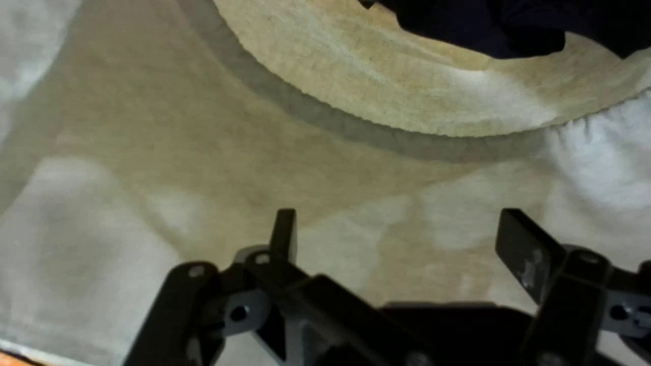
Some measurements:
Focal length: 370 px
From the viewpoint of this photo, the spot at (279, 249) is 0.126 metres away.
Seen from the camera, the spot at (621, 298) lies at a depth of 0.111 metres.
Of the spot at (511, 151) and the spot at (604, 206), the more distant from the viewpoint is the spot at (511, 151).
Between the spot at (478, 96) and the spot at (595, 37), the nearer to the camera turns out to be the spot at (595, 37).
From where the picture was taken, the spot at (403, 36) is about 0.316 metres away.
